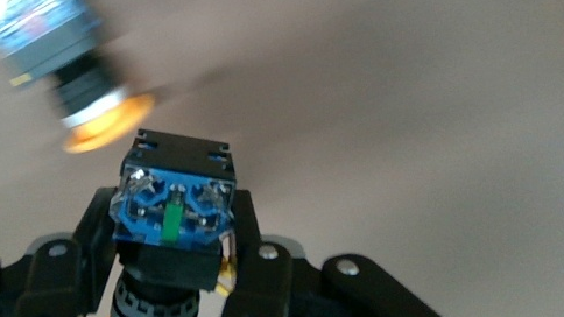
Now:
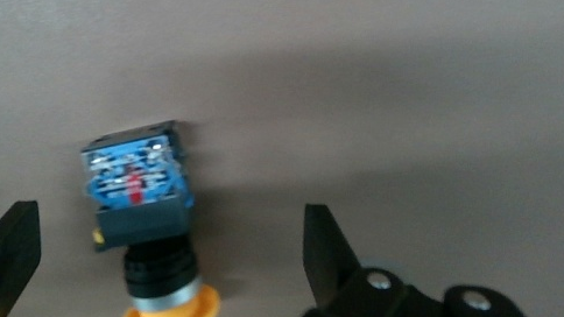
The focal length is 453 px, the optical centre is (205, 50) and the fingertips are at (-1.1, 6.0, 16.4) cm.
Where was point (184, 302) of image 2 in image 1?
[115, 106]
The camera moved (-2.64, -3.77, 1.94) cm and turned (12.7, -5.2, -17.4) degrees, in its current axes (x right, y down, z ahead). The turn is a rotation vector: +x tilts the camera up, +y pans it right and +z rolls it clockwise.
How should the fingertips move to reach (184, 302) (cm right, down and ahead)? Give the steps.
In image 1: (115, 106)
Lens distortion: small
Without the rotation = (115, 106) rotated by (-12.7, 5.2, 17.4) degrees = (125, 184)
Shift in y = 184 − 302 = -118 px
Pixels from centre = 184 − 50 = 134 px
Depth = (focal length × move down − pixels from centre × move ahead) ÷ shift = (453 × (-3.77) − 134 × 1.94) ÷ (-118) = (-1707.81 − 259.96) ÷ (-118) = -1967.77 ÷ (-118) = 16.7 cm
Right of the camera = (x − centre x) × depth ÷ focal length = (184 − 205) × 16.7 ÷ 453 = -0.8 cm
Down from the camera = (y − centre y) × depth ÷ focal length = (302 − 50) × 16.7 ÷ 453 = 9.3 cm
Offset = (right, down, depth) − fingertips = (-0.8, 9.3, 16.7) − (-1.1, 6.0, 16.4) = (0.3, 3.3, 0.3) cm
If I closed now, would that point be between the fingertips? no
